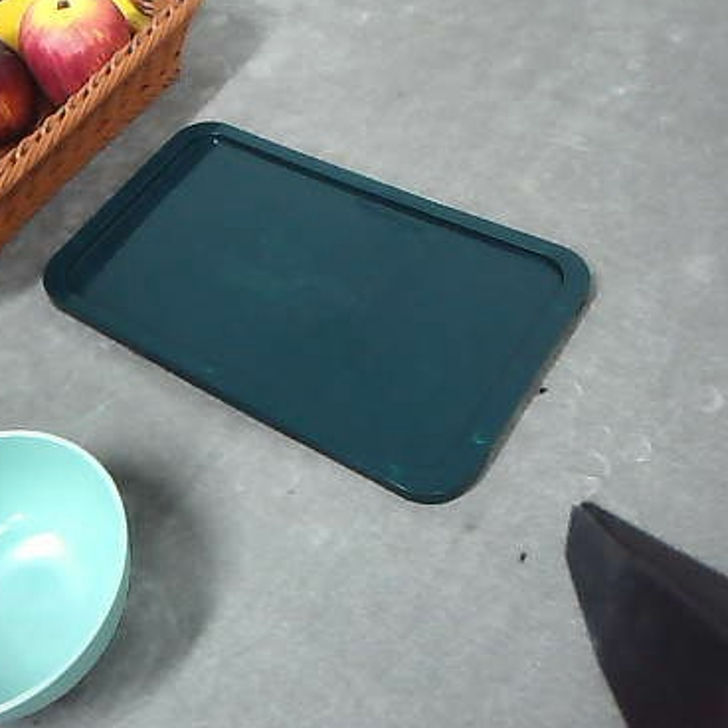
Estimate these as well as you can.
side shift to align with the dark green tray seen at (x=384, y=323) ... Right by 7.4 cm
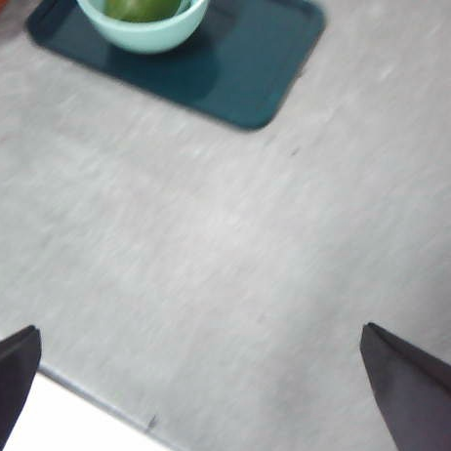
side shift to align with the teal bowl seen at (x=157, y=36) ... Left by 3.8 cm
